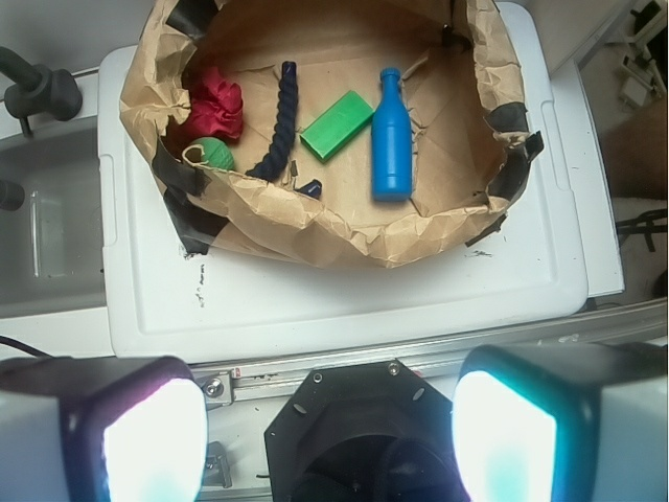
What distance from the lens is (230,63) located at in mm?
297

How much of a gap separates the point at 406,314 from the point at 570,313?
0.140 metres

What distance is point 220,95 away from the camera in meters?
0.255

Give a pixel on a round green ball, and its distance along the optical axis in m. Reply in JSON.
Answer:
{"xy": [214, 154], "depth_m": 0.265}

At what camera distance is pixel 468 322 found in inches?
10.85

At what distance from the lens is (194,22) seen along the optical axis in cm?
21.0

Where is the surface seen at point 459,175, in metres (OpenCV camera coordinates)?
(0.121, -0.069, 0.292)

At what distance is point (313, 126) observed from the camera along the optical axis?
0.935 ft

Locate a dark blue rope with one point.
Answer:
(278,126)

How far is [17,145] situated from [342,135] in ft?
1.042

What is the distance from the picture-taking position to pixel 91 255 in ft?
0.993

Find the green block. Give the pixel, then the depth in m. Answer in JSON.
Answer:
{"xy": [338, 126], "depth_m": 0.285}

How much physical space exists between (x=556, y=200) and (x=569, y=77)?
119 mm

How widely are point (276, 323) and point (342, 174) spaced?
0.137 metres

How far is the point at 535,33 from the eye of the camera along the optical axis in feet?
0.963

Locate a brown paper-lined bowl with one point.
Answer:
(314,224)

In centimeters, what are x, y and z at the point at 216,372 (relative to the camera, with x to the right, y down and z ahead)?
(-8.1, 9.4, 27.5)

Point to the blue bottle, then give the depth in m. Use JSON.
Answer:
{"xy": [390, 134], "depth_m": 0.273}

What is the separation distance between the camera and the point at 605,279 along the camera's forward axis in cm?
28.1
